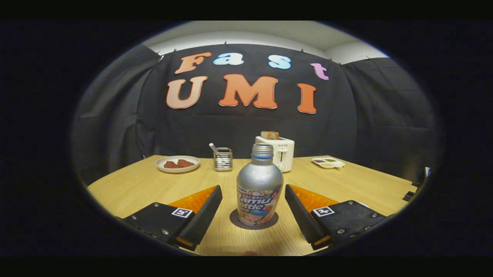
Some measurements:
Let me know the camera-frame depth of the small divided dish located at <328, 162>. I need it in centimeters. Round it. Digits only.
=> 55
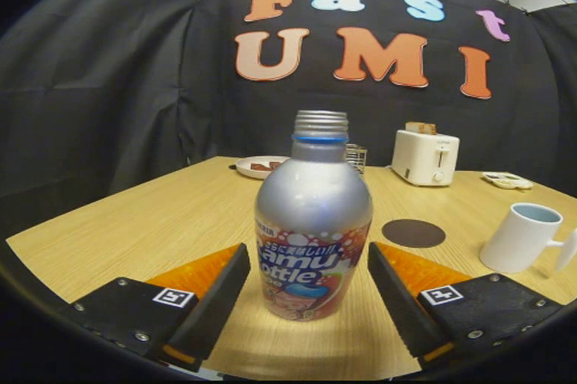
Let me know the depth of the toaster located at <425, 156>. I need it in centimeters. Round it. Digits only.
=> 53
